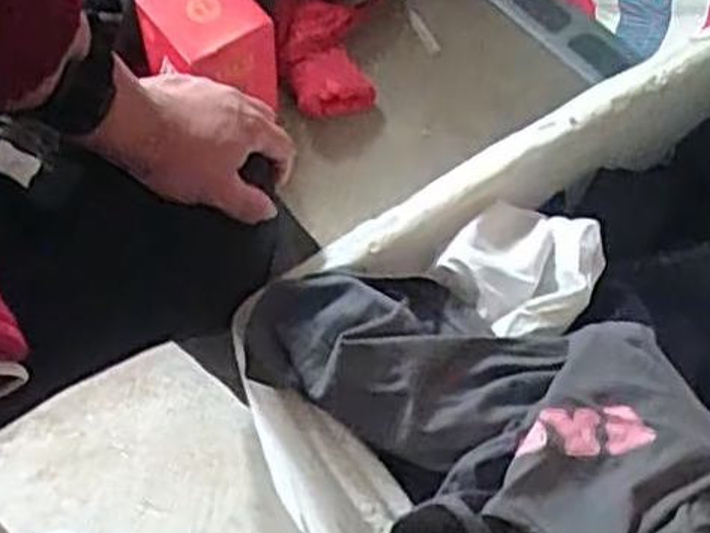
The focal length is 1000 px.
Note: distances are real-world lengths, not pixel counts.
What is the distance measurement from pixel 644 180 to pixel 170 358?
58.9 centimetres

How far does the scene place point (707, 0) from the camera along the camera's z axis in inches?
44.56

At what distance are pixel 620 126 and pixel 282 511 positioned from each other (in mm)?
554

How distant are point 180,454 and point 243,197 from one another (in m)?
0.556

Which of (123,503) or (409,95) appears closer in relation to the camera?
(123,503)

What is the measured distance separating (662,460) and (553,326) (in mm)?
138

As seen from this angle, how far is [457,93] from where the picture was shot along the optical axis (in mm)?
1463

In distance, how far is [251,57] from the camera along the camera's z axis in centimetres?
115.3

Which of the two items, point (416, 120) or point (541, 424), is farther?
point (416, 120)

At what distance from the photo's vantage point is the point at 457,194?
2.569 feet

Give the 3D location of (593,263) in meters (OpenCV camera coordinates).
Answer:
(0.179, -0.002, 0.744)

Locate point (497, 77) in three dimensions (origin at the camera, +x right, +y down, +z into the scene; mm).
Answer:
(210, -277, 1476)

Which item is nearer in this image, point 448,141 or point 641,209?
point 641,209

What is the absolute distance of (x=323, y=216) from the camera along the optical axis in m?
1.476

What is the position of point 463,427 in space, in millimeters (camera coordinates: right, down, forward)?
(69, 102, 629)

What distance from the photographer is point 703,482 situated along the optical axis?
0.594 m

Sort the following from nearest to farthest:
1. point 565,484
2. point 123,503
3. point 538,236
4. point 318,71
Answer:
1. point 565,484
2. point 538,236
3. point 123,503
4. point 318,71

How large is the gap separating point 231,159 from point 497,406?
236mm

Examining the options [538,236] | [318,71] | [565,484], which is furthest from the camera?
[318,71]

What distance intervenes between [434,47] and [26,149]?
3.472ft

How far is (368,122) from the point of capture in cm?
146.6

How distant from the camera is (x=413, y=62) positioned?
1523mm

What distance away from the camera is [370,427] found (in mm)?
645
